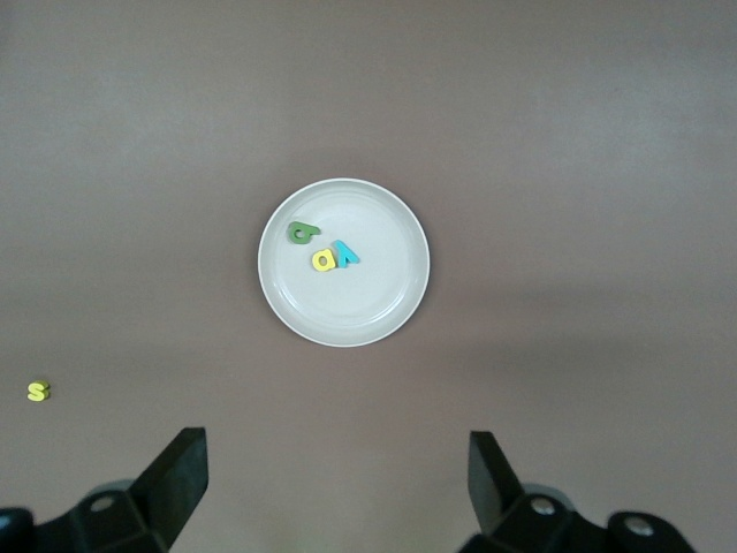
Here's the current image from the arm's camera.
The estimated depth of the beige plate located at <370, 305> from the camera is 0.546 m.
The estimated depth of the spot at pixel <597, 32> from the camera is 0.494 m.
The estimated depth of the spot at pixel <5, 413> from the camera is 0.571 m.
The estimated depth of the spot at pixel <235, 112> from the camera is 0.503 m.
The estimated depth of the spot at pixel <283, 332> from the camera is 0.556 m.
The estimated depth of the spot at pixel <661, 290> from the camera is 0.553 m.
